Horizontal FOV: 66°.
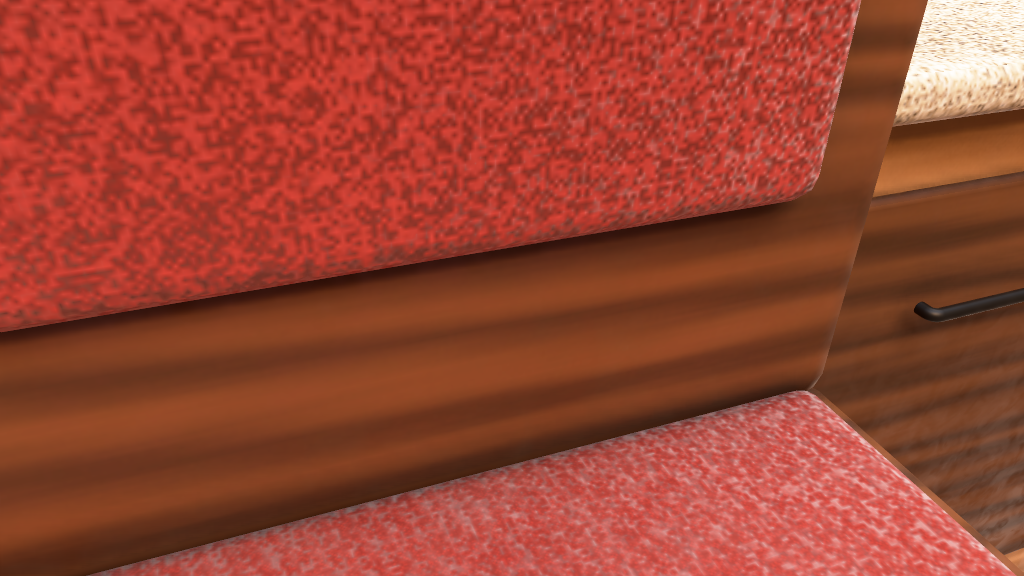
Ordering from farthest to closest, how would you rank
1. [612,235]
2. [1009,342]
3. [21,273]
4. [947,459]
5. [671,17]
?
[947,459], [1009,342], [612,235], [671,17], [21,273]

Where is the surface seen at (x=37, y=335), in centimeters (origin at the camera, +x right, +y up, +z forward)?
(-19.6, -2.0, 32.5)

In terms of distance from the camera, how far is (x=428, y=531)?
409mm

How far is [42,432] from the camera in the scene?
34.8 centimetres

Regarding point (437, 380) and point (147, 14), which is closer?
point (147, 14)

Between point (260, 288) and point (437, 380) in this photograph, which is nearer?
point (260, 288)

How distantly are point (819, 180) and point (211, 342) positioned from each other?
0.33 meters

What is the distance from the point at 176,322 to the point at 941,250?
612mm

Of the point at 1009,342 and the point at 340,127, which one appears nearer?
the point at 340,127

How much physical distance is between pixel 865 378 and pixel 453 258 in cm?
50.5

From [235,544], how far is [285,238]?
180 millimetres

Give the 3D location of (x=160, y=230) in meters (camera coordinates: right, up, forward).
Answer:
(-0.132, 0.022, 0.295)

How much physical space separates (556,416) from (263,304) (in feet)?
0.61

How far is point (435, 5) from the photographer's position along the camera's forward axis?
290mm

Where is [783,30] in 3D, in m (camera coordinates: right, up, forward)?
(0.121, 0.115, 0.352)

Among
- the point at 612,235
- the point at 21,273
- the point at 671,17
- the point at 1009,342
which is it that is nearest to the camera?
the point at 21,273

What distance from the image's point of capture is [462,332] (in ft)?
1.33

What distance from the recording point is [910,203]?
2.065 ft

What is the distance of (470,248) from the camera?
35.1cm

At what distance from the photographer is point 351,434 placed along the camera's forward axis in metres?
0.41

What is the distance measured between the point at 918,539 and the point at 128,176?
0.41m

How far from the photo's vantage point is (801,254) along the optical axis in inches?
18.46

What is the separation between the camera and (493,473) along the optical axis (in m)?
0.45
